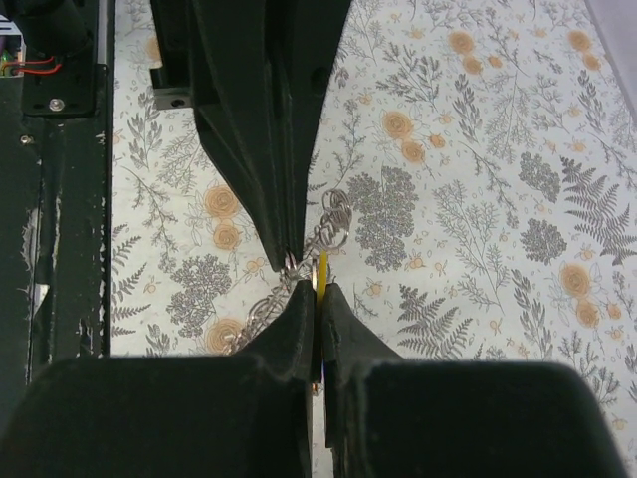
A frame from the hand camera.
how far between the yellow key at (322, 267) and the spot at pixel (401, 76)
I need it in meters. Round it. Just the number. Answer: 0.45
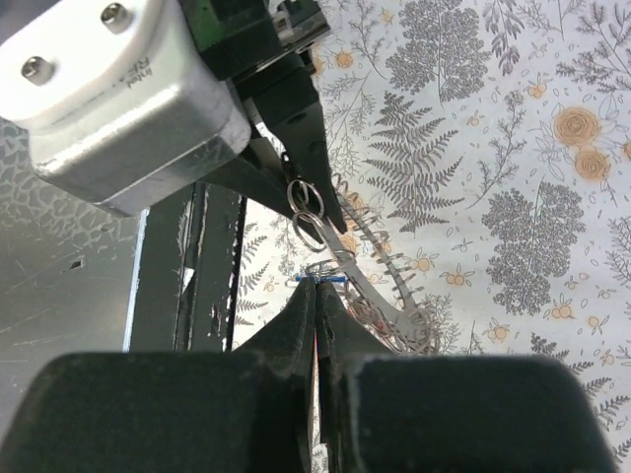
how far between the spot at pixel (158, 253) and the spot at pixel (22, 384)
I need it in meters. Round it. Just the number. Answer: 0.24
